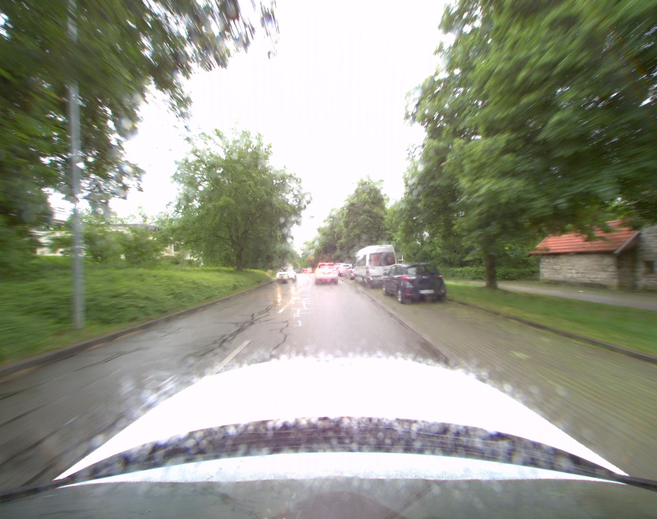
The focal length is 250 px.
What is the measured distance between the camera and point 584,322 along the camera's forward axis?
5.16 meters

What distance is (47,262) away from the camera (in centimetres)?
888

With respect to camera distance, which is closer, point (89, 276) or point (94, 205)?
point (89, 276)

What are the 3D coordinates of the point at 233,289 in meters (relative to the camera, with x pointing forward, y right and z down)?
(15.09, -5.63, 1.76)

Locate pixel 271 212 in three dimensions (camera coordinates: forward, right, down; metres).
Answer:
(19.95, -4.48, -3.61)

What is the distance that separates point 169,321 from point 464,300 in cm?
975

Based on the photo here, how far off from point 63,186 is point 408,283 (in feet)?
33.2

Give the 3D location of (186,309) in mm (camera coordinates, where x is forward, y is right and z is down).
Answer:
(9435, -5244, 1807)

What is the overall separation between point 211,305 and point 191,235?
11.0 metres

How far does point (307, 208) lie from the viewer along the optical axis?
22099 millimetres

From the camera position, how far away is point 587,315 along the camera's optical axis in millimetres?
5922

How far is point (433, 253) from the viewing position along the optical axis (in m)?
32.5

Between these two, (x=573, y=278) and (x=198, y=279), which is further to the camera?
(x=573, y=278)

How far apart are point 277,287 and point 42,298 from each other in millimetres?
13388

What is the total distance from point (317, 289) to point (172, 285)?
7605 millimetres

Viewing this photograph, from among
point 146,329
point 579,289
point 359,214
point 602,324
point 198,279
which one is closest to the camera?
point 602,324

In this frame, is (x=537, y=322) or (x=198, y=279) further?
(x=198, y=279)

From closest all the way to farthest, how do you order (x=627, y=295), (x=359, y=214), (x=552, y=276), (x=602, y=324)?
1. (x=602, y=324)
2. (x=627, y=295)
3. (x=552, y=276)
4. (x=359, y=214)

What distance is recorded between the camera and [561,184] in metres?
5.69

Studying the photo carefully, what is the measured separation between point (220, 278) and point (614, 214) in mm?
17550

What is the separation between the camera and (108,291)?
7.79m

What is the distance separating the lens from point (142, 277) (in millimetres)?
10017

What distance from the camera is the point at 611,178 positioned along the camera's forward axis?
16.5 ft
